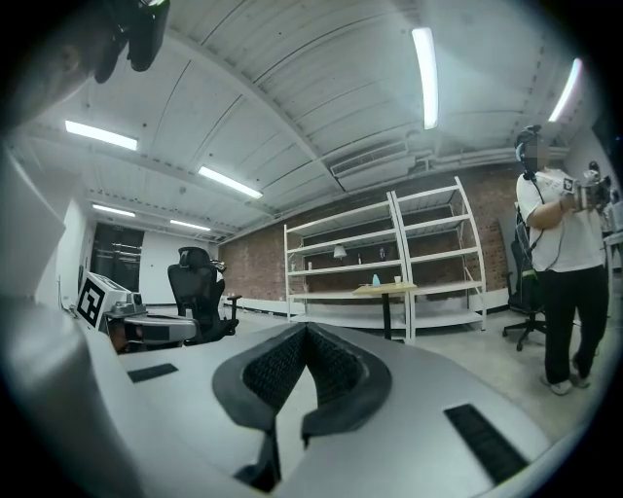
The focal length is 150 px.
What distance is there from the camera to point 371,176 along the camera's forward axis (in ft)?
7.56

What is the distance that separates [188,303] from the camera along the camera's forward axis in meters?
0.94

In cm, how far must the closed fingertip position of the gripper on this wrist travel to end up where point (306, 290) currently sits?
299.9

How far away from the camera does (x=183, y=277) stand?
0.94 m

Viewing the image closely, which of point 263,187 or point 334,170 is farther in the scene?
point 263,187

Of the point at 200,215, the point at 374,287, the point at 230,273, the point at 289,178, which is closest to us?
the point at 374,287

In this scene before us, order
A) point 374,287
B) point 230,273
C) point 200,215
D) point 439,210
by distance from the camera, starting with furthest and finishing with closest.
point 230,273 > point 200,215 > point 439,210 > point 374,287

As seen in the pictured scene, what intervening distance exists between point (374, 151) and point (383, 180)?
686 mm

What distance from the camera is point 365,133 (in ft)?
5.78

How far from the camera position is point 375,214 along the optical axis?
228.0 cm

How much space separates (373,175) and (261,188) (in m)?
2.25

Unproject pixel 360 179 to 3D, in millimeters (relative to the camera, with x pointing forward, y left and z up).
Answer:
(2386, -916, 1250)

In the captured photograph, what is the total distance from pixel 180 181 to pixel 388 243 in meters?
3.92

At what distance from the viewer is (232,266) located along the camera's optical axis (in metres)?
5.06

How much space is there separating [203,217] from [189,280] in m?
3.99

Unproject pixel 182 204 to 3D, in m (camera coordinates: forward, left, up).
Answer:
(3.054, 3.295, 1.179)

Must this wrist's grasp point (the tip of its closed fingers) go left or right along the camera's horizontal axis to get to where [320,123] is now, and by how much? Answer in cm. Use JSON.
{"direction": "right", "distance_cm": 16.5}

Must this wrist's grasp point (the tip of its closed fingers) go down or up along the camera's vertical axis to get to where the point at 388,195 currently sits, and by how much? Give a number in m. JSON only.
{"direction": "up", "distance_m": 0.811}

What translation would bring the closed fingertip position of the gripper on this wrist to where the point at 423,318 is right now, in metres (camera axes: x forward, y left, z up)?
(1.508, -1.590, -0.895)

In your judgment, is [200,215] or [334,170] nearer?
[334,170]

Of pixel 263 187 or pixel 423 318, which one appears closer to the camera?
pixel 423 318

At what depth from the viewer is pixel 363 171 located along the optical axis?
218.0cm

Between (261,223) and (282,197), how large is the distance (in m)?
1.31

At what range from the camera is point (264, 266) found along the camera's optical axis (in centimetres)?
403.7

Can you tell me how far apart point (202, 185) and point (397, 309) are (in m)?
4.16

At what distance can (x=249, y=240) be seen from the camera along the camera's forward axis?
15.132 ft

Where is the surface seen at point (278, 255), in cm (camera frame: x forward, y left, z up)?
(376.4, 77.9, -14.3)
